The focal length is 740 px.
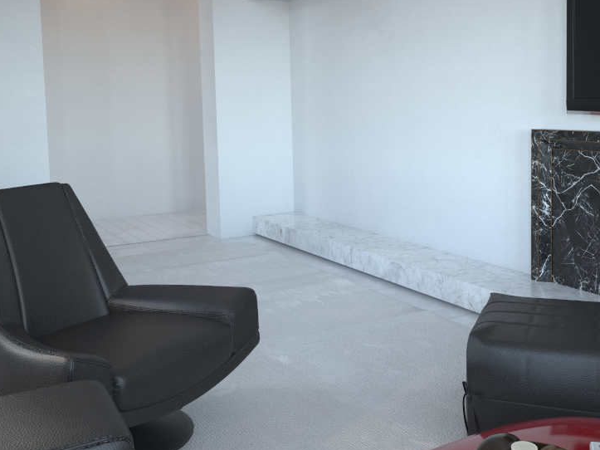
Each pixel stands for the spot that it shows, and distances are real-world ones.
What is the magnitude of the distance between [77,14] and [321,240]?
3393 millimetres

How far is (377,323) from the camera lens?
11.8 ft

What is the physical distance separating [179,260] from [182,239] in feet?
2.64

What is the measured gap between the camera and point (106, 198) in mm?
7023

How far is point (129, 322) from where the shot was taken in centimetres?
254

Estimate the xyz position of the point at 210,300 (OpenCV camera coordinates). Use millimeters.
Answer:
(-310, 261, 2596)

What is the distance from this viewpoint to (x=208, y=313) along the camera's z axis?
2562 millimetres

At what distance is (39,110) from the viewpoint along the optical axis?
511cm

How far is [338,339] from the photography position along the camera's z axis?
3401 millimetres

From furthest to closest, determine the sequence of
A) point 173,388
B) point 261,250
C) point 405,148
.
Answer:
point 261,250
point 405,148
point 173,388

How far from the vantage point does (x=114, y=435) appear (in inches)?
64.1

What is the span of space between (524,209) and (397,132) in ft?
3.89

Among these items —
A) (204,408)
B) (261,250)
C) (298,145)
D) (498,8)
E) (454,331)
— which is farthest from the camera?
(298,145)

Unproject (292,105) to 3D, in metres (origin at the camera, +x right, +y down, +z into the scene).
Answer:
(-0.06, -0.99, 6.01)

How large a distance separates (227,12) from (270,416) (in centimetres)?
385

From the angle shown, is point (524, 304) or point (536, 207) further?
point (536, 207)

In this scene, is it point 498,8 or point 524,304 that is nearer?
point 524,304

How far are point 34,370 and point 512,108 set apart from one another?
9.02 feet

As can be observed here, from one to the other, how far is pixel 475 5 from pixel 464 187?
1.03 m

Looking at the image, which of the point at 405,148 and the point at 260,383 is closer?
the point at 260,383

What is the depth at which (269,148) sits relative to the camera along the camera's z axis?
236 inches

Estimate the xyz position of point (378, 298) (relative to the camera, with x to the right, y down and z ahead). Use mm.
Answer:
(430, 397, 4044)

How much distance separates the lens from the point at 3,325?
7.72 feet
